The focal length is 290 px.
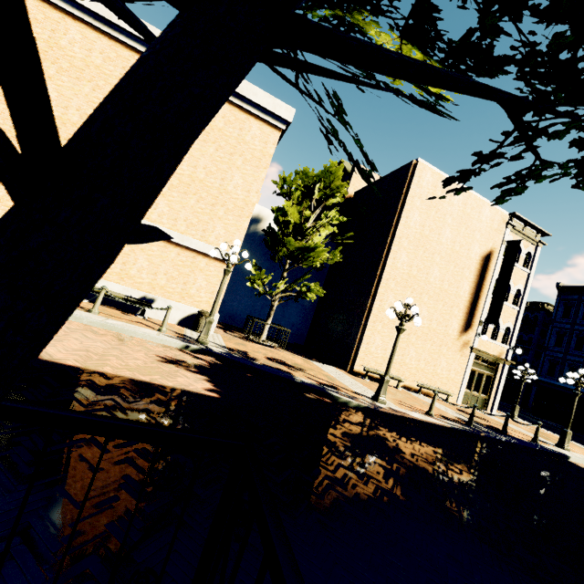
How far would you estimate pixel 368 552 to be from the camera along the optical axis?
2.94m

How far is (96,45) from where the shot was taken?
10648 mm

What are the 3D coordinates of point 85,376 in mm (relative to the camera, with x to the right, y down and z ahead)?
(-3357, 1371, 4742)

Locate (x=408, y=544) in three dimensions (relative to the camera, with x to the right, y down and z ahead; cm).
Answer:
(130, 283, 327)

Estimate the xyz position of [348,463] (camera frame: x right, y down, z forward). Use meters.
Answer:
(0.92, 2.81, 4.79)

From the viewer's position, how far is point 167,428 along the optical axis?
1.66 m

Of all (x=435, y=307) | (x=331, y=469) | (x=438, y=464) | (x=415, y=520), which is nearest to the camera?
(x=415, y=520)

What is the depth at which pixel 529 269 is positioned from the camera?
61.0 feet

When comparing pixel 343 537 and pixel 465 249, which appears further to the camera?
pixel 465 249

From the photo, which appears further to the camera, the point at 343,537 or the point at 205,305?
the point at 205,305

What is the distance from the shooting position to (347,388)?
34.4 ft

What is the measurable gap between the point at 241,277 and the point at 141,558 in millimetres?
17296

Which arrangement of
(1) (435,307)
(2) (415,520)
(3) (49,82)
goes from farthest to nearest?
(1) (435,307)
(3) (49,82)
(2) (415,520)

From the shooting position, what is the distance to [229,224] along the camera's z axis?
1240 centimetres

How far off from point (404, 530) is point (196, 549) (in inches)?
99.8

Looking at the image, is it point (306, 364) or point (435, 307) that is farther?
point (435, 307)

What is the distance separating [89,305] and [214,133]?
8197mm

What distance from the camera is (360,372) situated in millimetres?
14828

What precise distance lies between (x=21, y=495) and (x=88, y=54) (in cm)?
1416

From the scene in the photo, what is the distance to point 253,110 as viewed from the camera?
1244 cm

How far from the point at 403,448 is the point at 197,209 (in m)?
10.8

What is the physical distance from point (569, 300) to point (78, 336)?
4001 cm

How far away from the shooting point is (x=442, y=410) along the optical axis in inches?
502
